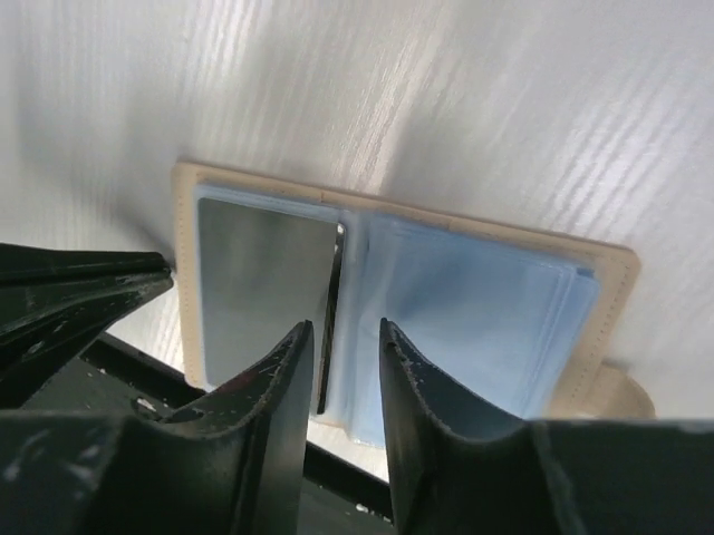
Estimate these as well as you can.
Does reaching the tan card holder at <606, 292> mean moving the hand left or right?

Right

